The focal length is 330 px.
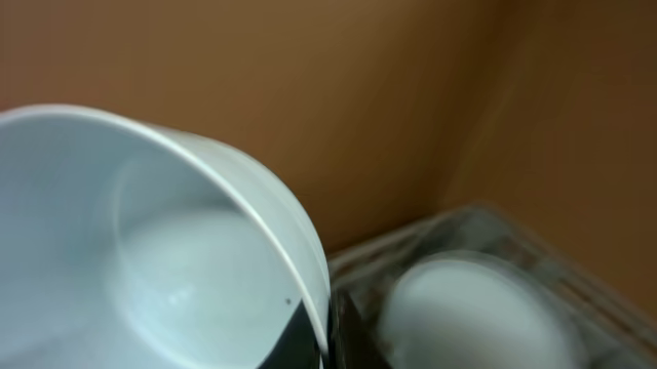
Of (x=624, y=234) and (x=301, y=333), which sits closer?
(x=301, y=333)

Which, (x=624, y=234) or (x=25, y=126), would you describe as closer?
(x=25, y=126)

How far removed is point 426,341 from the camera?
370 mm

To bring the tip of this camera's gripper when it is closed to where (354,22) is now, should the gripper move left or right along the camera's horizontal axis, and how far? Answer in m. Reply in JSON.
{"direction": "right", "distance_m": 0.027}

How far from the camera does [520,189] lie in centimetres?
51.8

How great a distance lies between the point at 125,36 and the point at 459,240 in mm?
564

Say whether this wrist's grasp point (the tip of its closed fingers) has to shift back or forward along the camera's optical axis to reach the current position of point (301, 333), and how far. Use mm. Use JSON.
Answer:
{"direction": "back", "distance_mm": 29}

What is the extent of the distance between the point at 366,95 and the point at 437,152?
8.56 inches

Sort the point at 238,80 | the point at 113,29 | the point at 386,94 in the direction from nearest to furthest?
the point at 113,29 < the point at 238,80 < the point at 386,94

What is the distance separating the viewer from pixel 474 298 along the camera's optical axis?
335mm

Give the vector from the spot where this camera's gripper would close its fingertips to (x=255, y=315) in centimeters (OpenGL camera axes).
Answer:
(-2.8, -1.9, -4.1)

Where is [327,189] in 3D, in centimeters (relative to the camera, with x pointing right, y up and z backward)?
(0.3, -0.7, -42.0)

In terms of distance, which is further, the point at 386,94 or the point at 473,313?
the point at 386,94

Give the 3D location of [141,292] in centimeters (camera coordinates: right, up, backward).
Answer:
(-7.4, -4.4, -13.3)

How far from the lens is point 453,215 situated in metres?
0.55

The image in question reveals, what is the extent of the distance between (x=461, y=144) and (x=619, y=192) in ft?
0.71

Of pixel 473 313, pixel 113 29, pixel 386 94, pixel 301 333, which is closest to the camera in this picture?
pixel 301 333

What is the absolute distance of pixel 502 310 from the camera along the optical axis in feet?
1.03

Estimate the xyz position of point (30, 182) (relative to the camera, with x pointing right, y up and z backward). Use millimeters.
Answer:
(-88, 0, -98)

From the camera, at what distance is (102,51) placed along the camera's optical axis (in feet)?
0.65

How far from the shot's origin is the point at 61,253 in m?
0.12

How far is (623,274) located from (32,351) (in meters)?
0.59

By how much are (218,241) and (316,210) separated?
0.29 metres

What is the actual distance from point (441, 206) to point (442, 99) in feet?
0.79

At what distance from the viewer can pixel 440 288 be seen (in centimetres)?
36.1

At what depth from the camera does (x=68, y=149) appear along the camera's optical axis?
0.10 metres

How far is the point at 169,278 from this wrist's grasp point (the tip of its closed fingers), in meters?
0.07
